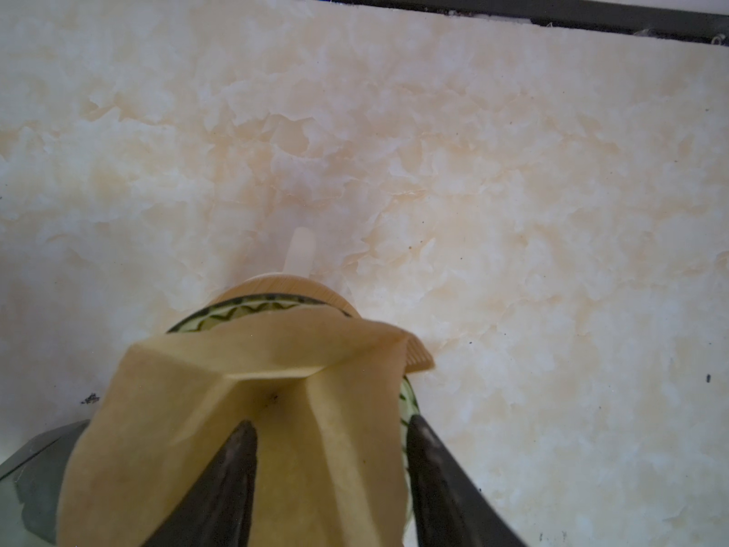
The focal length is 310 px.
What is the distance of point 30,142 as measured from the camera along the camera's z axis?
0.19m

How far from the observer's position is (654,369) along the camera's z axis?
1.035 ft

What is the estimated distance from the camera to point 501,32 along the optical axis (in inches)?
10.58

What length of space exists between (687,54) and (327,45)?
0.33 metres

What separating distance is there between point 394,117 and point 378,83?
2.9 cm

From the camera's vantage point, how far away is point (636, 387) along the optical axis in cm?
31.2

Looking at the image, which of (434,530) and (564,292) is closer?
(434,530)

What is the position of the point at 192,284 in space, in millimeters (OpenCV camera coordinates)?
(-132, 7, 220)

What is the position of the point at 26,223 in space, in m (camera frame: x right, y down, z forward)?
(-0.243, -0.033, 0.191)

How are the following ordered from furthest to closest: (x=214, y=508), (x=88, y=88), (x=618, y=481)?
(x=618, y=481)
(x=88, y=88)
(x=214, y=508)

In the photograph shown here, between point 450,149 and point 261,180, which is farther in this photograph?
point 450,149

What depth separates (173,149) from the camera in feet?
0.69

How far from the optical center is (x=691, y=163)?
0.32 m

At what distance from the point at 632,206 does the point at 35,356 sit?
0.50 meters

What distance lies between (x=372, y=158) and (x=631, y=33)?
290mm

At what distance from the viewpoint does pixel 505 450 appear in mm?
285

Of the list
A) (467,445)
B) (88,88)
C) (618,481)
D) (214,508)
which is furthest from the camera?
(618,481)

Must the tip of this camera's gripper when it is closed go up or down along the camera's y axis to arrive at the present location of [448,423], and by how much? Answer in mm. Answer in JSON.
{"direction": "down", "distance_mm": 71}

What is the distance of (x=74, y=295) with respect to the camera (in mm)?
201

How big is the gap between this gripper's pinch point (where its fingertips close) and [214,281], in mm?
169

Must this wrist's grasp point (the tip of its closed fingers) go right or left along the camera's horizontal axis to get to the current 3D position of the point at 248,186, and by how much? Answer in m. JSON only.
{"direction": "left", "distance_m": 0.078}

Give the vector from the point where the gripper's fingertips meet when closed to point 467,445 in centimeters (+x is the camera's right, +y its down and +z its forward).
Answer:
(9.7, 8.9, 18.1)

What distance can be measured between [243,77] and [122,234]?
0.14m

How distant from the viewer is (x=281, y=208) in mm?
232

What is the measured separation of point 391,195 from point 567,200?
159mm

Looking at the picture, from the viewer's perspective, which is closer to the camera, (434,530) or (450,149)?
(434,530)

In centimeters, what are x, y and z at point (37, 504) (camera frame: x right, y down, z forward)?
(-17.1, 11.4, 14.6)
